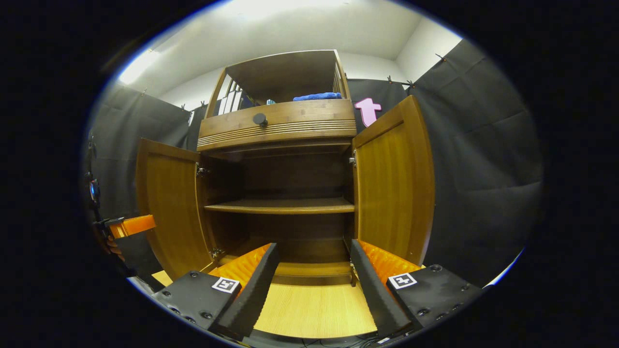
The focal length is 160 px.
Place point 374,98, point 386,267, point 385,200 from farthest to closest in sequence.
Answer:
point 374,98 > point 385,200 > point 386,267

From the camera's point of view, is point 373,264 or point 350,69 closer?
point 373,264

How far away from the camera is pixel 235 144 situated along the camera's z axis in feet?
1.501

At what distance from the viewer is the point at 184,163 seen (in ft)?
1.384

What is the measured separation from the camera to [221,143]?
46.0 centimetres

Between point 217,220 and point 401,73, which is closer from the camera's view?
point 217,220

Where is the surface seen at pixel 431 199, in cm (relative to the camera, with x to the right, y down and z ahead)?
(14.8, 3.0, 14.5)

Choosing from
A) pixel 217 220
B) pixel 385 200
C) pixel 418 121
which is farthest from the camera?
pixel 217 220

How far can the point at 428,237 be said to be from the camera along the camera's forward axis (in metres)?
0.143

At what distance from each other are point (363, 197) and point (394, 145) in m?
0.208

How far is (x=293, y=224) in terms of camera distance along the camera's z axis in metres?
0.844

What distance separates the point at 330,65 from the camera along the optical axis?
62.0 cm

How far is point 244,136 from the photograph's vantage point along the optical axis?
18.04 inches

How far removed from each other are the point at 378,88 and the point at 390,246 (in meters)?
1.347

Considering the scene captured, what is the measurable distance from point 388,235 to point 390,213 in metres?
0.053

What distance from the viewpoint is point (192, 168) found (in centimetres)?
45.9

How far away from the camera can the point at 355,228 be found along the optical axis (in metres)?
0.451

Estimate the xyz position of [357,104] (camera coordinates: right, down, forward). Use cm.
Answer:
(34.1, -60.7, 98.1)

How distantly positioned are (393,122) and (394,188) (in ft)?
0.412

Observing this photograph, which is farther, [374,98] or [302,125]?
[374,98]

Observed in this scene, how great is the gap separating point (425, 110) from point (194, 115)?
2.158 m

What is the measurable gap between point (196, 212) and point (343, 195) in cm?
67.5

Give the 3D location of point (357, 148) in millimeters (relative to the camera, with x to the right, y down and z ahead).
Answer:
(133, -95, 414)
